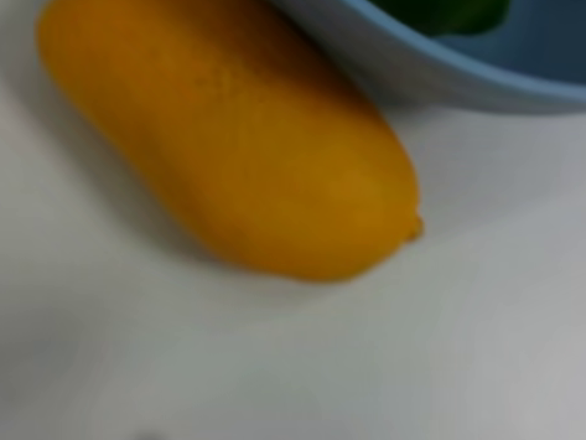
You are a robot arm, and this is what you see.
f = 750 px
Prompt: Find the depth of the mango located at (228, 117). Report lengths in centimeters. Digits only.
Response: 17.8

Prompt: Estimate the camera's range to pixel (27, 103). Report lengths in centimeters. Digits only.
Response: 20.5

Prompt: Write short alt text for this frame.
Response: A blurry yellow-orange fruit lying on a pale surface beside a light blue bowl.

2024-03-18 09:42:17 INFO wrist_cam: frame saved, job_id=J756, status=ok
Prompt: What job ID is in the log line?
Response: J756

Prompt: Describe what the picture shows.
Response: An out-of-focus close-up of an elongated orange-yellow fruit on a whitish surface, with part of a bluish bowl holding something green at the top right.

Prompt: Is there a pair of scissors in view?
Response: No, no scissors visible.

